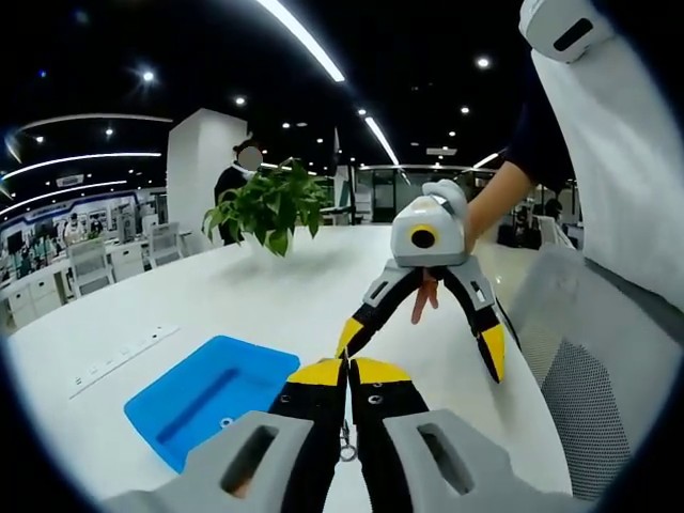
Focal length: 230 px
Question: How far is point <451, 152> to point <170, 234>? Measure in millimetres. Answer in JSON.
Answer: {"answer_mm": 6300}

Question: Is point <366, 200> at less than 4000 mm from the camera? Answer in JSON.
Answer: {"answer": false}

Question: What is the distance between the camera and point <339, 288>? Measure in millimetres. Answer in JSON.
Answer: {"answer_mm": 532}

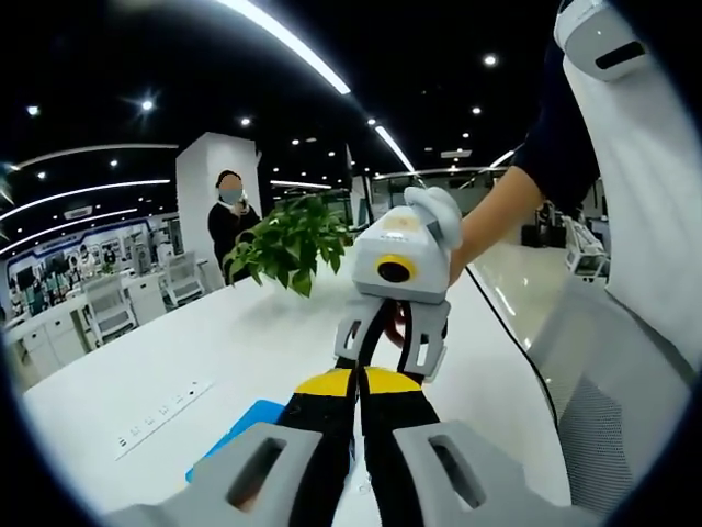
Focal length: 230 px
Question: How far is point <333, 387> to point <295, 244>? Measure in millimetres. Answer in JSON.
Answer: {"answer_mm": 514}

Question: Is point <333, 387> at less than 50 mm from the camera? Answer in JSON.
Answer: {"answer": false}

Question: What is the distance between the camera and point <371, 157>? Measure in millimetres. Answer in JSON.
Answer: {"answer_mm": 5256}

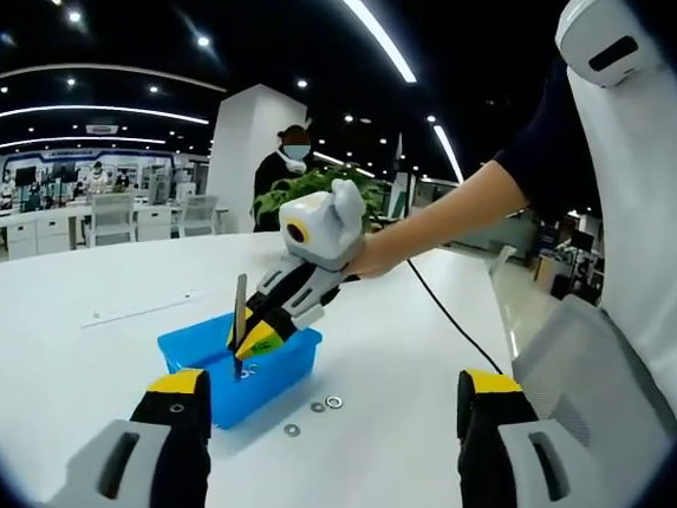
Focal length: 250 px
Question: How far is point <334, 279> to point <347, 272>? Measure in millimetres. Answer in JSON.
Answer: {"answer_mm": 25}

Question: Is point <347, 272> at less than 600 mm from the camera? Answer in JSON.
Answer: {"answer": true}

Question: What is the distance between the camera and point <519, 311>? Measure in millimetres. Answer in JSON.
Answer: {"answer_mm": 3059}

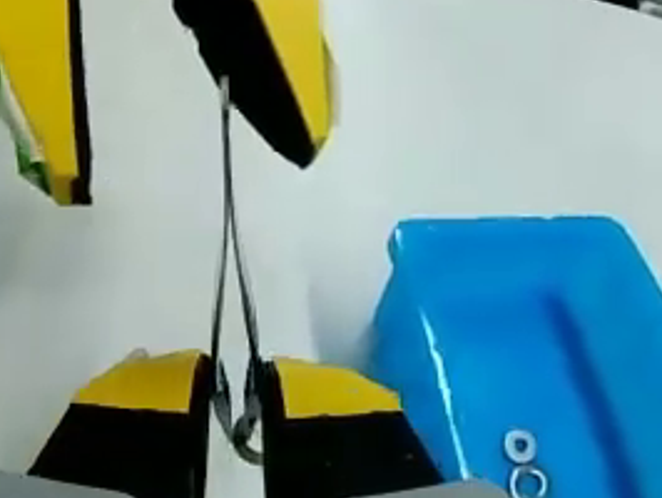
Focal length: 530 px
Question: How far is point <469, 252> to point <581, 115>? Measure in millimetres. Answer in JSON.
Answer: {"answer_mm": 275}

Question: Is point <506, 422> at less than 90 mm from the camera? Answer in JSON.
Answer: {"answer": false}

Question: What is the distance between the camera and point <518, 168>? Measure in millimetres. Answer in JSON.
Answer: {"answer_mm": 335}

